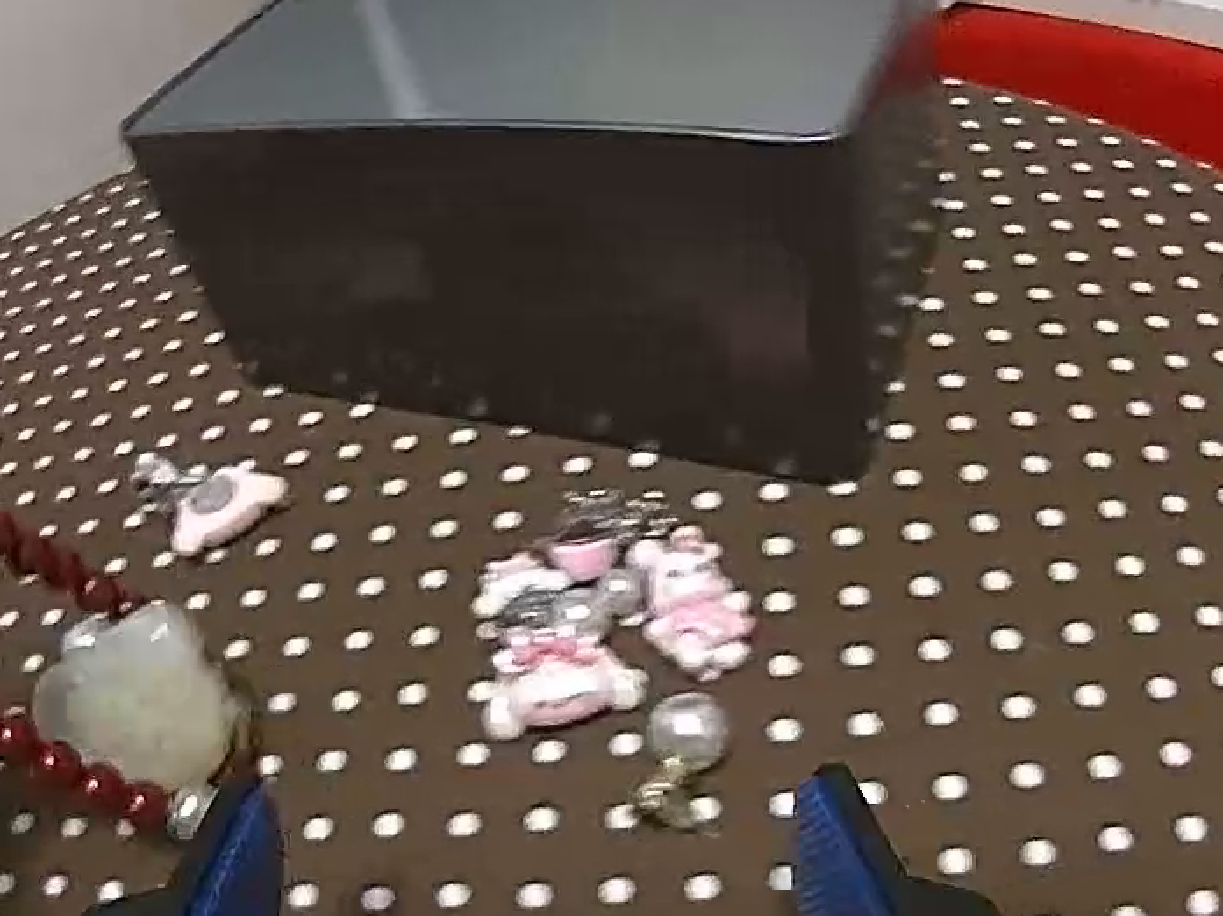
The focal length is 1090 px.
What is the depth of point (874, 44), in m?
0.151
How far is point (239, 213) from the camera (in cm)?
19.8
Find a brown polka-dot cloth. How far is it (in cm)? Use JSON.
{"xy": [1222, 629], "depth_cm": 14.8}
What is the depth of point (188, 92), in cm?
20.2
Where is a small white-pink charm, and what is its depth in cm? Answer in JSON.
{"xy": [704, 620], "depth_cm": 16.7}
